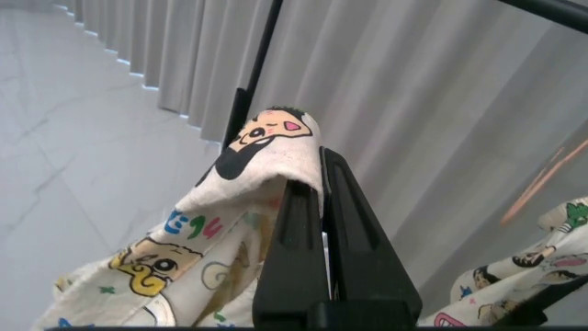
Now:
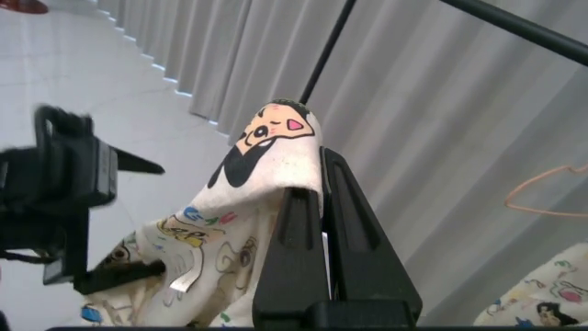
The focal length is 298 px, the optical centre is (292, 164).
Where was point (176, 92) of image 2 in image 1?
[144, 87]
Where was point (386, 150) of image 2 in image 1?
[358, 131]
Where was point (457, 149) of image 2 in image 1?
[429, 124]
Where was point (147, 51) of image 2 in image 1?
[110, 46]
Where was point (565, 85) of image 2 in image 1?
[534, 46]
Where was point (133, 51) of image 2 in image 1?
[96, 46]
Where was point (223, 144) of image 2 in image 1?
[196, 138]
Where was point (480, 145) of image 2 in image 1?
[452, 118]
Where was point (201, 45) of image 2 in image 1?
[164, 35]
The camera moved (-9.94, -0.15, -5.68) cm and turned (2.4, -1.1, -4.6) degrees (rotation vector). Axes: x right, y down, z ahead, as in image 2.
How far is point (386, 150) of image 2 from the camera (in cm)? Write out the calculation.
Same point in image 1: (358, 131)
Lens distortion: small
With the camera's turn undone = (358, 131) rotated by (-2.4, 1.1, 4.6) degrees = (366, 149)
Disparity in x = 366 − 386 = -20 px
Pixels from centre = 366 − 292 = 74 px
Depth = (focal length × move right − pixels from centre × move ahead) / disparity = (298 × (-9.94) − 74 × (-5.68)) / (-20) = (-2962.12 − (-420.32)) / (-20) = -2541.8 / (-20) = 127.1 cm
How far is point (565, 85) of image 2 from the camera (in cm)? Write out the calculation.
Same point in image 1: (534, 46)
Lens distortion: small
With the camera's turn undone = (534, 46) rotated by (-2.4, 1.1, 4.6) degrees = (548, 78)
Disparity in x = 548 − 565 = -17 px
Pixels from centre = 548 − 292 = 256 px
Depth = (focal length × move right − pixels from centre × move ahead) / disparity = (298 × (-9.94) − 256 × (-5.68)) / (-17) = (-2962.12 − (-1454.08)) / (-17) = -1508.04 / (-17) = 88.7 cm
